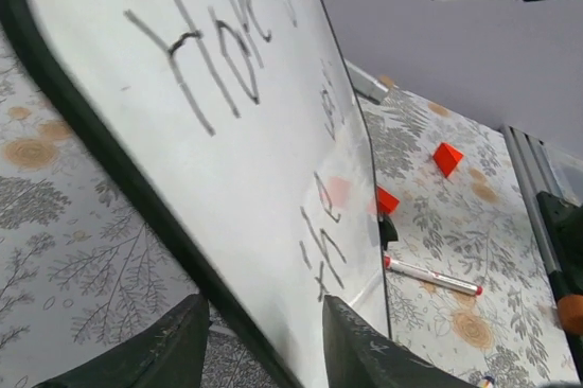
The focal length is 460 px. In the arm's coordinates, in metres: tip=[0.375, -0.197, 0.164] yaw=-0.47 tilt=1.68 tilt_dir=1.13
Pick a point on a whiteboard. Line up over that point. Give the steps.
Whiteboard: at (206, 71)
Spot straight below the gripper: (262, 306)
Gap right in the picture ~ -0.034 m
Gap up in the picture ~ 0.051 m
Picture right, in the arm's axes = (cos(yaw), sin(yaw)) = (cos(-0.47), sin(-0.47)) = (0.892, -0.453)
Picture up, in the arm's axes = (-sin(yaw), cos(yaw)) = (0.453, 0.892)
Move = gap right * picture right + gap up * picture up = -0.034 * (0.892, -0.453) + 0.051 * (0.453, 0.892) = (-0.007, 0.061) m
Target = tip + move = (0.375, -0.197) + (-0.007, 0.061) = (0.368, -0.136) m
Length of the move = sqrt((-0.007)**2 + 0.061**2) = 0.061 m
Lined up already (within 0.02 m)? 0.061 >= 0.02, so no
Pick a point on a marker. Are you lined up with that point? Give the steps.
Marker: at (411, 270)
Spot straight below the gripper: (262, 306)
Gap right in the picture ~ 0.186 m
Gap up in the picture ~ 0.201 m
Picture right, in the arm's axes = (cos(yaw), sin(yaw)) = (cos(-0.47), sin(-0.47)) = (0.892, -0.453)
Picture up, in the arm's axes = (-sin(yaw), cos(yaw)) = (0.453, 0.892)
Move = gap right * picture right + gap up * picture up = 0.186 * (0.892, -0.453) + 0.201 * (0.453, 0.892) = (0.257, 0.095) m
Target = tip + move = (0.375, -0.197) + (0.257, 0.095) = (0.632, -0.102) m
Length of the move = sqrt(0.257**2 + 0.095**2) = 0.274 m
Lined up (within 0.02 m)? 0.274 >= 0.02, so no
